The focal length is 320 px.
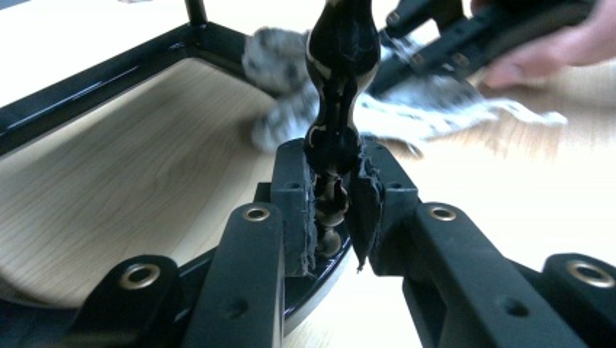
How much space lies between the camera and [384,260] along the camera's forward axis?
0.280ft

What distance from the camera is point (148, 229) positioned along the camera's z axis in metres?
0.162

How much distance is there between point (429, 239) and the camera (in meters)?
0.068

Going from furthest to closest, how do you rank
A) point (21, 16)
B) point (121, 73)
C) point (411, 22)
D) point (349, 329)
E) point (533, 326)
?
point (21, 16) → point (121, 73) → point (411, 22) → point (349, 329) → point (533, 326)

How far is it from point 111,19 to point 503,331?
1.291 feet

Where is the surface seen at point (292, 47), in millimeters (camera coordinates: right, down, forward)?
(-8, -69, 171)

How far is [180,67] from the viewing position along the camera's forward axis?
261 mm

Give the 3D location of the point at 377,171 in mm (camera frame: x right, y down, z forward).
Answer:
(19, -1, 88)

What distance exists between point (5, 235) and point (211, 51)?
18.7 cm

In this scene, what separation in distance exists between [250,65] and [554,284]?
0.169 metres

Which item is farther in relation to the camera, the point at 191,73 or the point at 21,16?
the point at 21,16

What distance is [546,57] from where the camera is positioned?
154 mm

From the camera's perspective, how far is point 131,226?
0.532 ft

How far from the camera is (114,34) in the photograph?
29.4 centimetres

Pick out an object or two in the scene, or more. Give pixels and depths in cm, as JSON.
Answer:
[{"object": "cloth", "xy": [438, 118], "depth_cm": 18.4}, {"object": "thin black post", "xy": [334, 109], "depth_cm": 8.7}]

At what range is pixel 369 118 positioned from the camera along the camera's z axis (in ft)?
0.626

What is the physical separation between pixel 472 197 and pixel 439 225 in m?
0.128

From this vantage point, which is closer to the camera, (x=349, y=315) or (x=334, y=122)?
(x=334, y=122)
